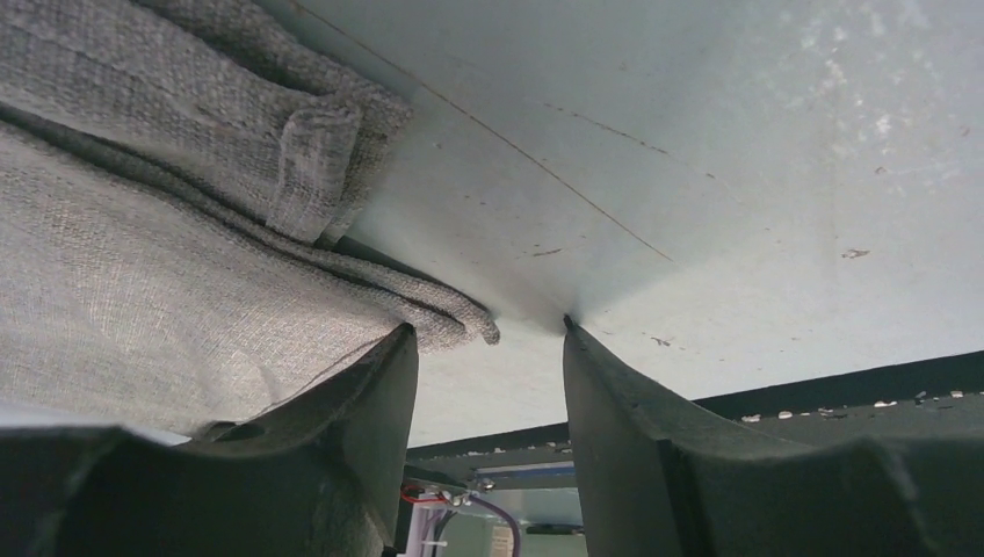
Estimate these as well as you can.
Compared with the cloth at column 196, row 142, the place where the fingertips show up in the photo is lower.
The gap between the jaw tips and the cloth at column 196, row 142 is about 0.091 m.
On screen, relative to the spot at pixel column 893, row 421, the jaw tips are higher.
